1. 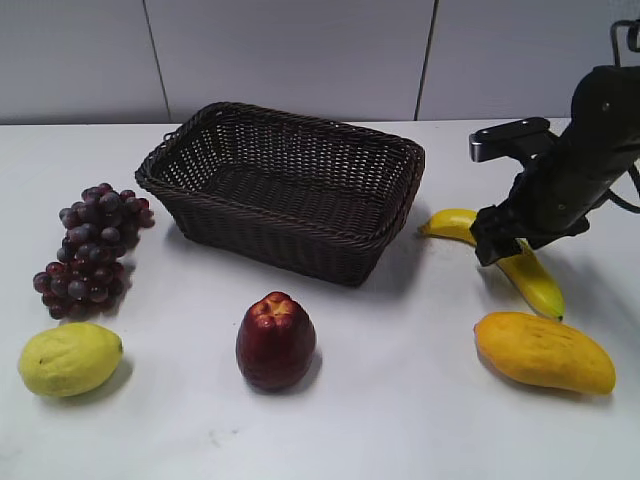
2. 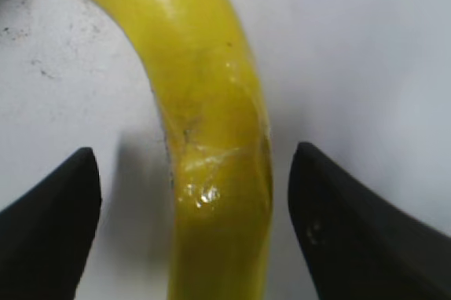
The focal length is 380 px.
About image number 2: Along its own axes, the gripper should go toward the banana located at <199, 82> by 0.1 centimeters right and 3.5 centimeters up.
